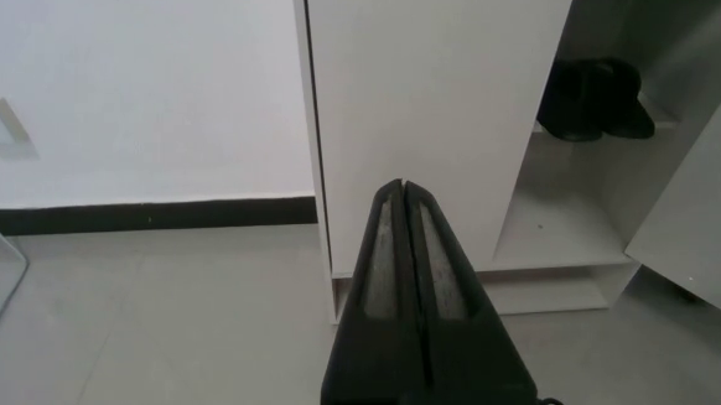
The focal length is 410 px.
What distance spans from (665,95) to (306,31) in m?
0.530

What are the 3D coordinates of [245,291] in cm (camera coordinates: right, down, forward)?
(-22.1, 17.2, 78.9)

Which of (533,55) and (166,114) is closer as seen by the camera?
(533,55)

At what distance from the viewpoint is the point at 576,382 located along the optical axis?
655 mm

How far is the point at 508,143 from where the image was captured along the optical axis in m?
0.483

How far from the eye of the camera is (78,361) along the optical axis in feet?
2.266

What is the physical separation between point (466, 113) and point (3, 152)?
851 mm

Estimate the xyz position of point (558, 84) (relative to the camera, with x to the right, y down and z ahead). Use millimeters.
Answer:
(293, -175, 600)

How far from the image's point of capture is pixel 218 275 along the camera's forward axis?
817mm

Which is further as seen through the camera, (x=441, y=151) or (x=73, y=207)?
(x=73, y=207)

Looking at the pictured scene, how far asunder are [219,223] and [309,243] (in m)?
0.203

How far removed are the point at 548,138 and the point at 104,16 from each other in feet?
2.631

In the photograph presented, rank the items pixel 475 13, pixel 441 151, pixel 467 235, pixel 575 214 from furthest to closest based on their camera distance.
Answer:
1. pixel 575 214
2. pixel 467 235
3. pixel 441 151
4. pixel 475 13

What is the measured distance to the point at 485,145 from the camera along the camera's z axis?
0.483 m

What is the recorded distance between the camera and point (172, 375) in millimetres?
668

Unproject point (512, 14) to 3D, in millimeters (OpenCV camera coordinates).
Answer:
(144, -179, 386)

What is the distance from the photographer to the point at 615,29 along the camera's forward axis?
0.674 m

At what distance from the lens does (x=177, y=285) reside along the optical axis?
800mm

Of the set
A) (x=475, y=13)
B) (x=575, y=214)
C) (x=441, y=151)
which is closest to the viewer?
(x=475, y=13)

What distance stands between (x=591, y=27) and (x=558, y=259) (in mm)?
390

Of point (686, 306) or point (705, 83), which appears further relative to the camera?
point (686, 306)

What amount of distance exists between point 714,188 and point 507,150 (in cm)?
28.9

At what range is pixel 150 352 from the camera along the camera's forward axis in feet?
2.295
